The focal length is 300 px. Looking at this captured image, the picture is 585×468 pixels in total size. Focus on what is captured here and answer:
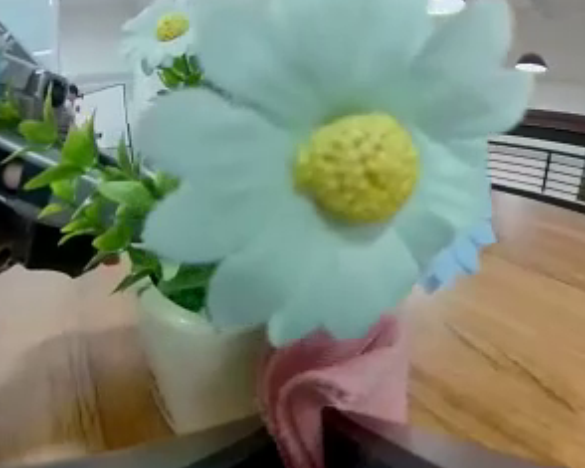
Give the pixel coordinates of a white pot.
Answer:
[195, 353]

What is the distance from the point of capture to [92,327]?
0.208 meters

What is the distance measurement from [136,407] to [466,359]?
0.658 feet

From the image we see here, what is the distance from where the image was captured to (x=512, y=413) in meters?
0.121

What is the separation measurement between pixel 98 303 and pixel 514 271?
1.339 feet

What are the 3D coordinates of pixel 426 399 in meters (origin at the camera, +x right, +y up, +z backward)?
(0.073, -0.090, -0.140)

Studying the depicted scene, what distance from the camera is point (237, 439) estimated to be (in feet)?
0.246

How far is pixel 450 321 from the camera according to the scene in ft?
0.663

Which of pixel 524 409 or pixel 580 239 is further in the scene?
pixel 580 239

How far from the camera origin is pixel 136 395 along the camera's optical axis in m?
0.149

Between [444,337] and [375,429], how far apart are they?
0.460 feet

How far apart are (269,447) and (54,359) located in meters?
0.190

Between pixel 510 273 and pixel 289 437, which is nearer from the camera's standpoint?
pixel 289 437

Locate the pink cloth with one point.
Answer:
[323, 399]

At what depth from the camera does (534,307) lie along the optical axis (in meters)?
0.209

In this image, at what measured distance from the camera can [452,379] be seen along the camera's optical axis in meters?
0.151

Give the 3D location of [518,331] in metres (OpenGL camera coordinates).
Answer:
(0.169, -0.070, -0.183)

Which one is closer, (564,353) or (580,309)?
(564,353)

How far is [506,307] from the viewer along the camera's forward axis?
21.2 cm
